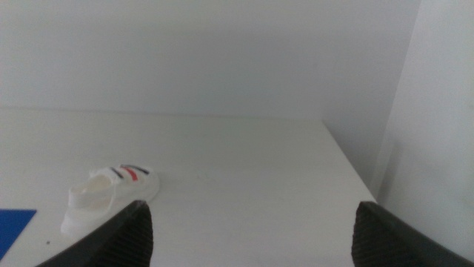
Prompt: How far must I push the gripper forward so the fingertips line up with the white sneaker in cm? Roughly is fine. Return JSON.
Response: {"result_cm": 23}

Prompt: Give me the side offset to the white sneaker, measured from the fingertips. Measure in cm. Roughly is fine. Return JSON. Count right as positive.
Response: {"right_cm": -15}

